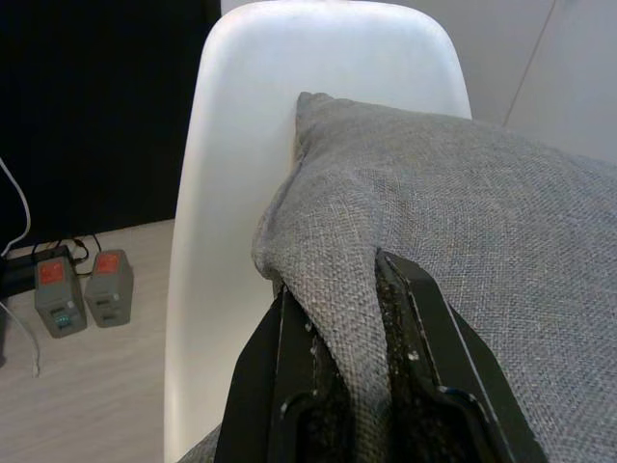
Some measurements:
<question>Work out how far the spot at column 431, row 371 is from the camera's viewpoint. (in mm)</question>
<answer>60 millimetres</answer>
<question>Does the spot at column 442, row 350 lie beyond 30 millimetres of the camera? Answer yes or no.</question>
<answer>yes</answer>
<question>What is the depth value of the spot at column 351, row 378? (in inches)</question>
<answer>2.5 inches</answer>
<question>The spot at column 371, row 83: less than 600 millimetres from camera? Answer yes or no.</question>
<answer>yes</answer>
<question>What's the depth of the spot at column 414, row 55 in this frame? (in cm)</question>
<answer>39.0 centimetres</answer>
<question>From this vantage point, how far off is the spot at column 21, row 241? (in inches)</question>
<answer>40.0 inches</answer>
